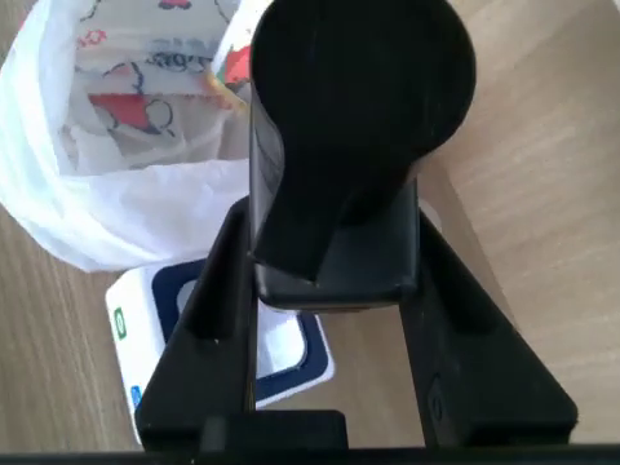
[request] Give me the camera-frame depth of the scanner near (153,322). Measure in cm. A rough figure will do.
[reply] ~22 centimetres
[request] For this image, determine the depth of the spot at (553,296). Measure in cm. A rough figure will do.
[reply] ~45 centimetres
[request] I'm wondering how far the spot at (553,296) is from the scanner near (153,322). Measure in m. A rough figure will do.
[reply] ~0.41 metres
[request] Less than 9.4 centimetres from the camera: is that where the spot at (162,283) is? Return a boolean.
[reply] False
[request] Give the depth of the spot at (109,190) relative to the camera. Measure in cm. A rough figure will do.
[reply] ~20 centimetres
